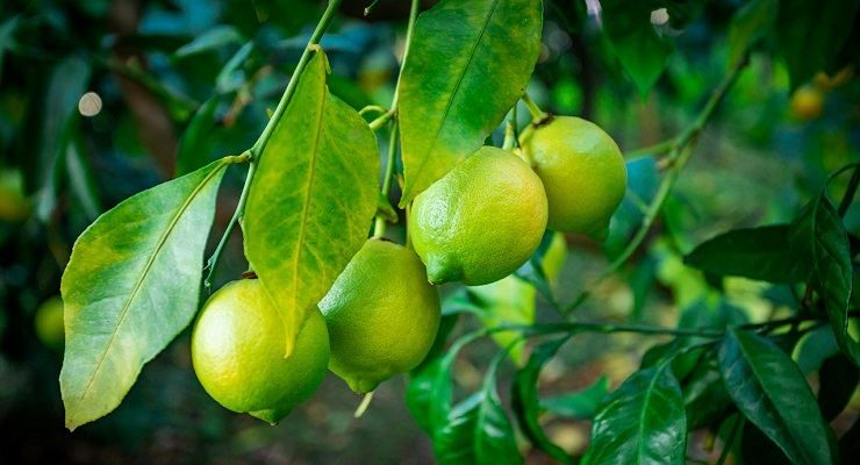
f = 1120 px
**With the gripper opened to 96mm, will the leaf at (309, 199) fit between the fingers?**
Yes.

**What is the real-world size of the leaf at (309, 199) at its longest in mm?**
112mm.

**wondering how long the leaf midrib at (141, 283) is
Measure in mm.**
121mm.

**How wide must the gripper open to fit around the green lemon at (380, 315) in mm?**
51mm.

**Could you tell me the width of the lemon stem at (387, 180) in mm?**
4mm.

